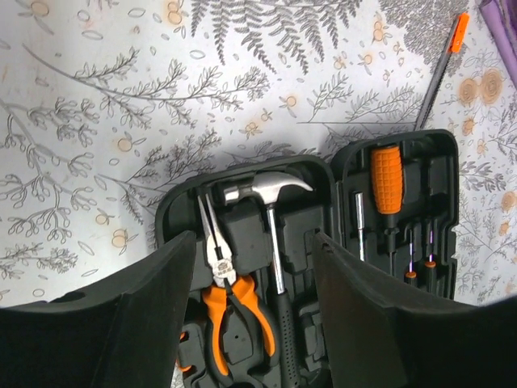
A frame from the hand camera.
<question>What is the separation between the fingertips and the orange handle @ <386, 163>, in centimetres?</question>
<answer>roughly 18.0 centimetres</answer>
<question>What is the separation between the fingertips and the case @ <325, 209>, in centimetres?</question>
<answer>roughly 12.4 centimetres</answer>
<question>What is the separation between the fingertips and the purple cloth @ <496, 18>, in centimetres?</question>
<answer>roughly 37.2 centimetres</answer>
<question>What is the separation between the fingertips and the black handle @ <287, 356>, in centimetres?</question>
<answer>roughly 18.5 centimetres</answer>
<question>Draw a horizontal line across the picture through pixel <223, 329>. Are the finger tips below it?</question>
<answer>no</answer>
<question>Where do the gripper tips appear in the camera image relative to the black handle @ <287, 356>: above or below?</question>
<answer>above</answer>
